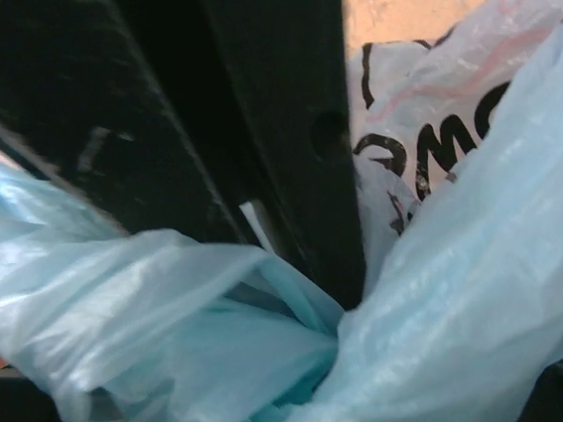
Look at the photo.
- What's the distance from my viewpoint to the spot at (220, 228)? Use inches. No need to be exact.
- 3 inches
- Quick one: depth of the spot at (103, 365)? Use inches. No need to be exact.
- 3 inches
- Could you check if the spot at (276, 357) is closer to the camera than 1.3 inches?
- No
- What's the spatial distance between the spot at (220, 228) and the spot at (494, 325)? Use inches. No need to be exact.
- 2 inches
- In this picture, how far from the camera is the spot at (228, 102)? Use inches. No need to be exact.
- 3 inches
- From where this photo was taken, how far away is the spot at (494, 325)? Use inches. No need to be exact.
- 3 inches
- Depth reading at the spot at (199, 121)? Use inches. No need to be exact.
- 3 inches
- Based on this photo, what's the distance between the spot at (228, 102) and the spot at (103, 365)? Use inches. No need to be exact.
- 2 inches
